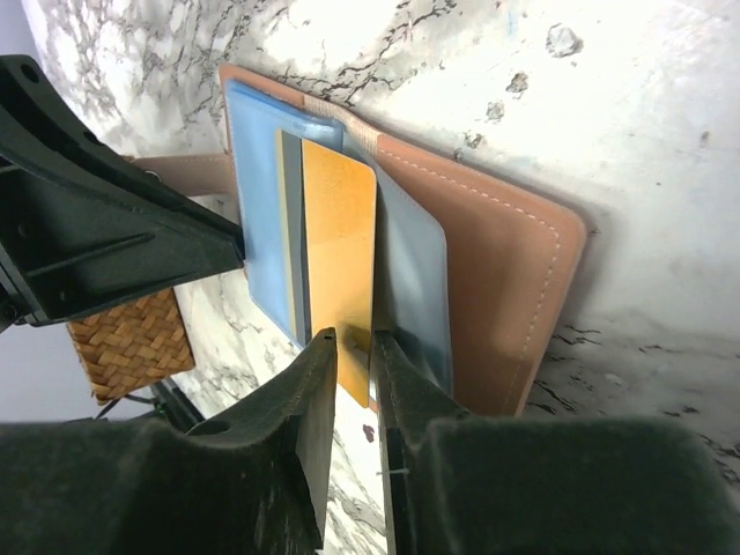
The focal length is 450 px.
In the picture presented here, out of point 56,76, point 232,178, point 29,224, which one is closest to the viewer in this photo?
point 29,224

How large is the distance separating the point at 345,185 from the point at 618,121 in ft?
0.242

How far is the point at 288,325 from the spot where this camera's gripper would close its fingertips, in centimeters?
5.5

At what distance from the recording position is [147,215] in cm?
18.1

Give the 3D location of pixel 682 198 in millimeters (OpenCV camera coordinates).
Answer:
(52, -14, 76)

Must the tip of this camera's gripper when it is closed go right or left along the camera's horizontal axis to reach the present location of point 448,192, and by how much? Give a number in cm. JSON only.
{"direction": "right", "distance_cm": 2.4}

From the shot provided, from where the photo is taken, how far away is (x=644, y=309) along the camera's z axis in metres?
0.086

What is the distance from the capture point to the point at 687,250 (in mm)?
78

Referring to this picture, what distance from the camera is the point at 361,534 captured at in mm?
228

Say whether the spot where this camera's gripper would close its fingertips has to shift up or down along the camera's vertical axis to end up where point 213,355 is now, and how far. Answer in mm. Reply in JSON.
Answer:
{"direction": "down", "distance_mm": 38}

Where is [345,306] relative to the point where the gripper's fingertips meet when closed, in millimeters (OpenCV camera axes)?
(-4, -11, 4)

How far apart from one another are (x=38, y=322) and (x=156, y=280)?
0.048 m

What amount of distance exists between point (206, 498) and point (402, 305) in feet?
0.305

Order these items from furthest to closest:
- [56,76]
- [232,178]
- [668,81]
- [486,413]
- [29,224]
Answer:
[56,76] > [232,178] > [29,224] > [486,413] > [668,81]

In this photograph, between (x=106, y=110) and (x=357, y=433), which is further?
(x=106, y=110)

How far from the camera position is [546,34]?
0.279 feet

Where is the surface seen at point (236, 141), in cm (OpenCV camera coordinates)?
(-5.5, -5.6, 18.1)

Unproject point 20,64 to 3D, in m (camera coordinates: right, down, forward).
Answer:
(-0.143, -0.088, 0.181)

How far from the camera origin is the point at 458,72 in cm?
10.2

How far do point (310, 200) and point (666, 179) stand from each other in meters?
0.102

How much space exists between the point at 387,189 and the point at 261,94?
0.232 ft

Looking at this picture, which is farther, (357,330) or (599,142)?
(357,330)

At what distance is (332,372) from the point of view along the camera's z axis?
12.4cm

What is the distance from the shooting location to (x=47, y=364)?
28.29 inches

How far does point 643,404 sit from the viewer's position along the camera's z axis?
0.302 ft

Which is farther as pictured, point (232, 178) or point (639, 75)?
point (232, 178)

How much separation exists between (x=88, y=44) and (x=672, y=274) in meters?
0.444
